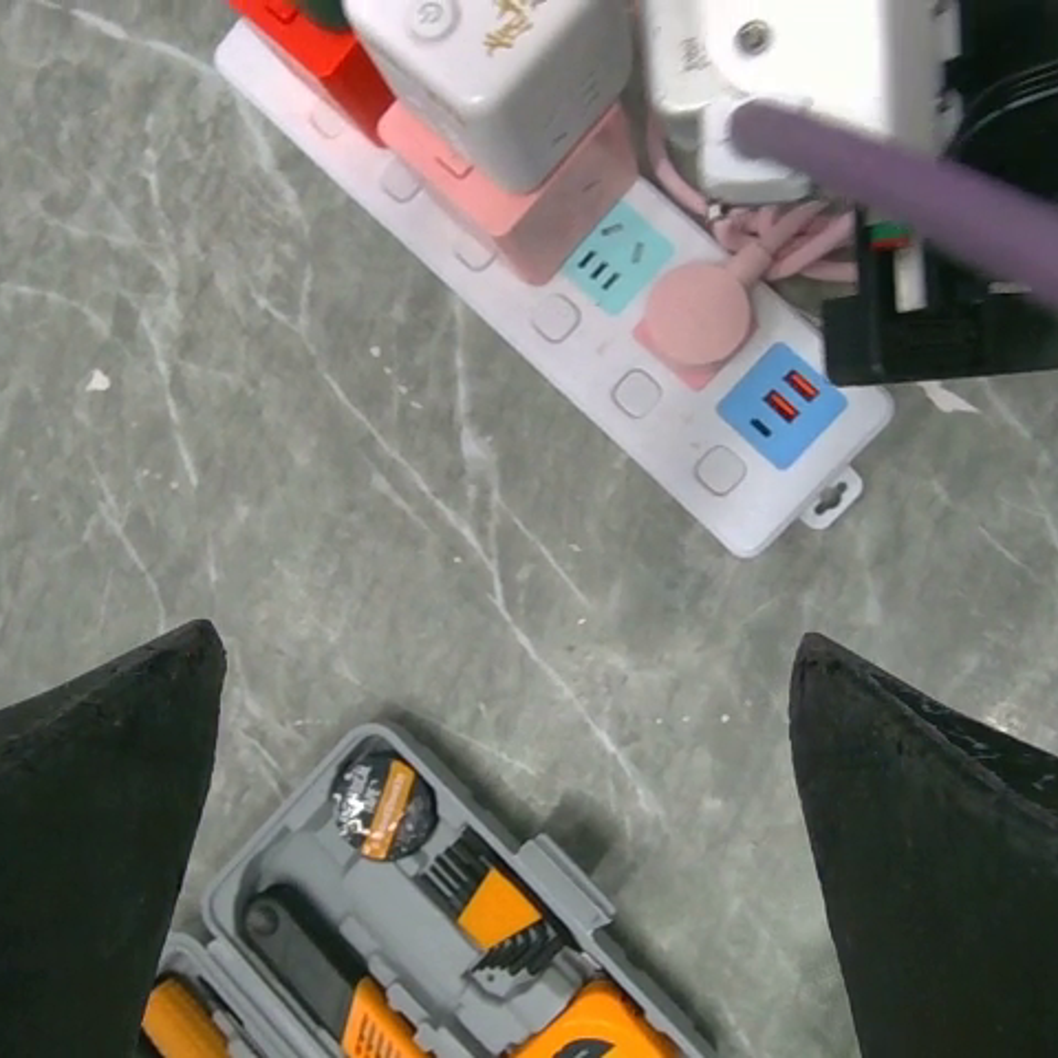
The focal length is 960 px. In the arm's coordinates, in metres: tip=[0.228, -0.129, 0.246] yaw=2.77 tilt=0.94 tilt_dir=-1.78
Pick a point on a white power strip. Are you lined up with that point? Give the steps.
White power strip: pixel (750, 468)
Spot straight below the gripper: (661, 597)
Gap right in the picture: about 0.035 m
Gap up in the picture: about 0.048 m
Picture right, in the arm's axes = (cos(yaw), sin(yaw)) = (cos(2.77), sin(2.77)) = (-0.932, 0.363)
Picture up, in the arm's axes = (-sin(yaw), cos(yaw)) = (-0.363, -0.932)
Move = gap right * picture right + gap up * picture up = 0.035 * (-0.932, 0.363) + 0.048 * (-0.363, -0.932) = (-0.050, -0.032) m
Goal = tip + move = (0.228, -0.129) + (-0.050, -0.032) = (0.178, -0.161) m
Length of the move = sqrt((-0.050)^2 + (-0.032)^2) = 0.059 m
Lined up (within 0.02 m)? 0.059 >= 0.02, so no
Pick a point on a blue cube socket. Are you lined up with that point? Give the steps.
Blue cube socket: pixel (783, 402)
Spot straight below the gripper: (661, 597)
Gap right in the picture: about 0.046 m
Gap up in the picture: about 0.072 m
Picture right, in the arm's axes = (cos(yaw), sin(yaw)) = (cos(2.77), sin(2.77)) = (-0.932, 0.363)
Picture up, in the arm's axes = (-sin(yaw), cos(yaw)) = (-0.363, -0.932)
Move = gap right * picture right + gap up * picture up = 0.046 * (-0.932, 0.363) + 0.072 * (-0.363, -0.932) = (-0.069, -0.050) m
Goal = tip + move = (0.228, -0.129) + (-0.069, -0.050) = (0.159, -0.179) m
Length of the move = sqrt((-0.069)^2 + (-0.050)^2) = 0.085 m
Lined up (within 0.02 m)? 0.085 >= 0.02, so no
